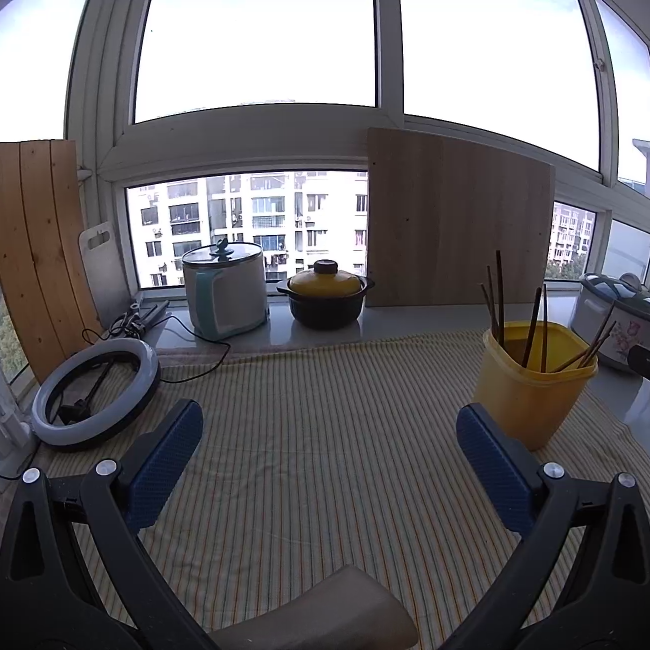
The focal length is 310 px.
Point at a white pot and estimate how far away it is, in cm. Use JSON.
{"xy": [226, 290], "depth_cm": 52.5}
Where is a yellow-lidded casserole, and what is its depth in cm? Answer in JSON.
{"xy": [325, 293], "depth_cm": 57.7}
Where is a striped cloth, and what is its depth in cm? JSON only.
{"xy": [325, 400], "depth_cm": 42.3}
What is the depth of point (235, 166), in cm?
60.4
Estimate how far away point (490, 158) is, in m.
0.597
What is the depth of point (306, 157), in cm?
60.2
